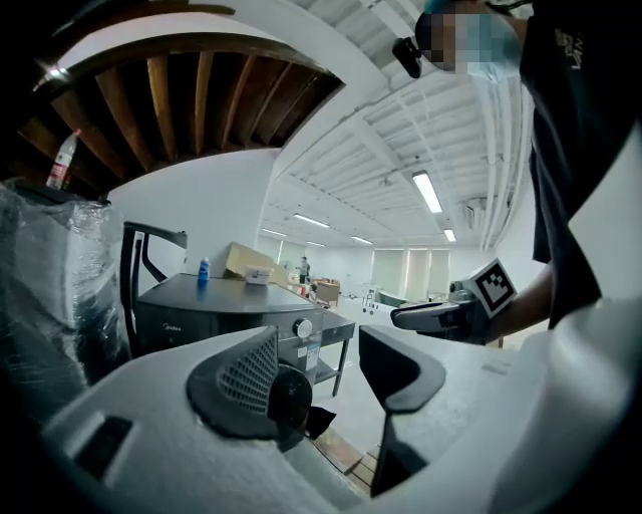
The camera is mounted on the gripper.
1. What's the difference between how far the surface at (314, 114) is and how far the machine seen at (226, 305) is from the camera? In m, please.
0.783
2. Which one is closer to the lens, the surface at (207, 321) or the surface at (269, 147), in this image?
surface at (207, 321)
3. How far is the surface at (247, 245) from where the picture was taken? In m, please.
1.735
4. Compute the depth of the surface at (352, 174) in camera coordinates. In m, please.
2.450
